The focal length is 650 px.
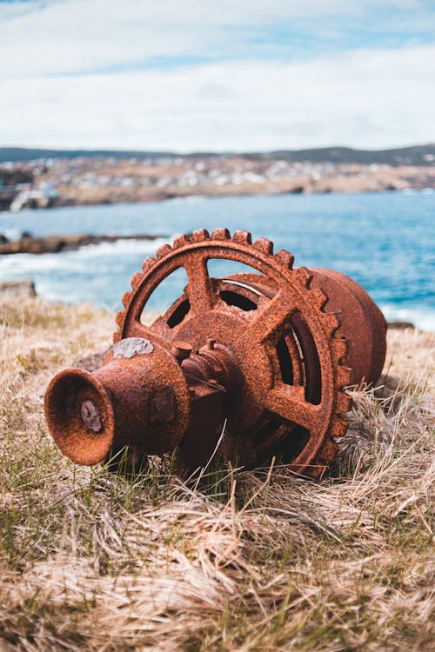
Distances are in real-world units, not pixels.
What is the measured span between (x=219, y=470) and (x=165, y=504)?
13.1 inches

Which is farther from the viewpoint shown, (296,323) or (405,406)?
(405,406)

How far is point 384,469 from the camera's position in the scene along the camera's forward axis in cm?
323

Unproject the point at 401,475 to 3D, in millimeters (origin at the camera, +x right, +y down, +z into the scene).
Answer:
(922, 752, 3250)

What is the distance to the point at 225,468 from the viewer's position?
3.20m

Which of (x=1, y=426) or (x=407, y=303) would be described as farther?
(x=407, y=303)

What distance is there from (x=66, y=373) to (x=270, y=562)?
1122 mm

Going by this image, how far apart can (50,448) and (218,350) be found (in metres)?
1.10

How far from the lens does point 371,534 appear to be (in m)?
2.82

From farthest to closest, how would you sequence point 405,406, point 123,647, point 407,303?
1. point 407,303
2. point 405,406
3. point 123,647

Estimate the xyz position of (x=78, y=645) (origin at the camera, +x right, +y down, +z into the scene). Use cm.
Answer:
(-47, 108, 218)

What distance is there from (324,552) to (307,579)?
211mm

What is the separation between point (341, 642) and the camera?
2184mm

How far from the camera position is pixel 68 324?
24.3ft

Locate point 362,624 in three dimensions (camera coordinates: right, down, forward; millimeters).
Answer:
(502, 1036, 2248)

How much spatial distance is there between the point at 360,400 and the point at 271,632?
203 centimetres

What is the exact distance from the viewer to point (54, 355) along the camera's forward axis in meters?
5.50

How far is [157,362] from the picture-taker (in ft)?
9.42

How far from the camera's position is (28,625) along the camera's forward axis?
88.5 inches

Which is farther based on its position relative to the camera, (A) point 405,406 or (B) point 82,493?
(A) point 405,406

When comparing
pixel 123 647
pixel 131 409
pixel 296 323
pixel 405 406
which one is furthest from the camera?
pixel 405 406

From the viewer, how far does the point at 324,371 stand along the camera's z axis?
3.07 m

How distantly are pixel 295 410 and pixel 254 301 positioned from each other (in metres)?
0.58
